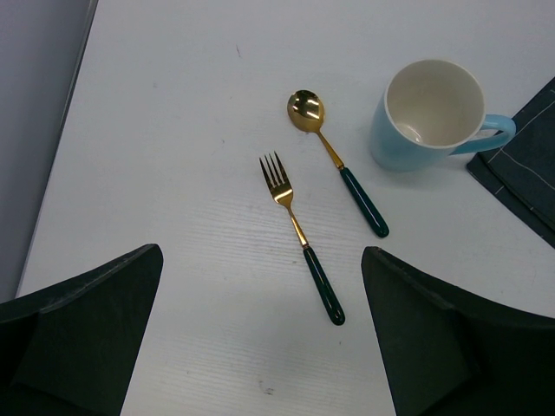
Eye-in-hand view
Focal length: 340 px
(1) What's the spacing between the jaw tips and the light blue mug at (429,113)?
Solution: approximately 274 mm
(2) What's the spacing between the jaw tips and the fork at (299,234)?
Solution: approximately 213 mm
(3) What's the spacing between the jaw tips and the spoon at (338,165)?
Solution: approximately 242 mm
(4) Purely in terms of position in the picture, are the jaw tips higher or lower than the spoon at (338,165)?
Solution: lower
